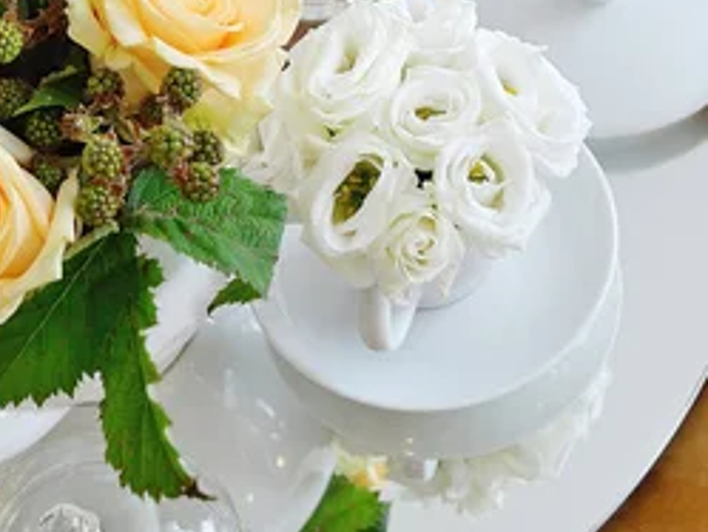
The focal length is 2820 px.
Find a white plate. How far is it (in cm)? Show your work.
Position in the image: (464, 339)
Endpoints: (302, 388), (618, 288)
Span in the image = sqrt((618 - 302)^2 + (388 - 288)^2) = 331 px
Actual span: about 12.5 cm
Distance from the camera = focal length * actual span / span in the image = 2820 * 12.5 / 331 = 106.5 cm
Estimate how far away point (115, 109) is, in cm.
96.3
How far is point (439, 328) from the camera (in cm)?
106.8
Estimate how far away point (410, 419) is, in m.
1.072
